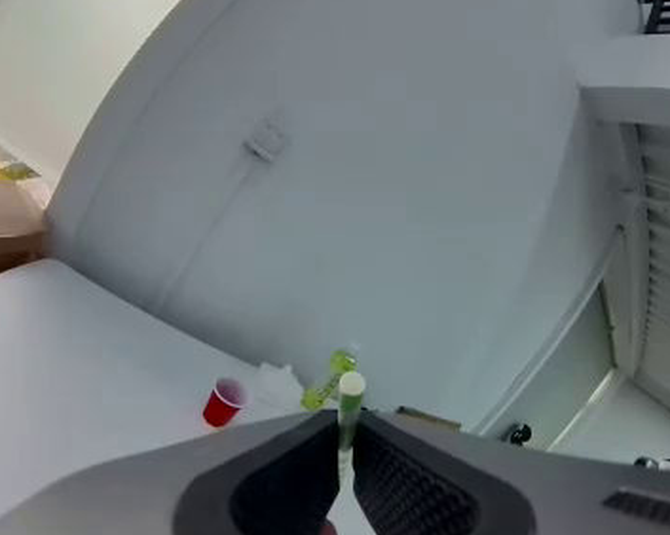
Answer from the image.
Tell which is farther away: the spot at pixel (x=319, y=40) or the spot at pixel (x=367, y=319).
Answer:
the spot at pixel (x=367, y=319)
Which has the larger depth value, the spot at pixel (x=353, y=92) or the spot at pixel (x=481, y=110)?
Answer:
the spot at pixel (x=481, y=110)
I want to know how far the spot at pixel (x=428, y=327) is from the camera.
Answer:
108 centimeters
Which would the camera see as farther away: the spot at pixel (x=534, y=141) or the spot at pixel (x=568, y=418)?
Answer:
the spot at pixel (x=568, y=418)
The spot at pixel (x=534, y=141) is how far from the spot at pixel (x=568, y=418)?
Answer:
491 centimeters
how far is the spot at pixel (x=319, y=40) from the spot at pixel (x=481, y=110) in real life
Answer:
57 centimeters
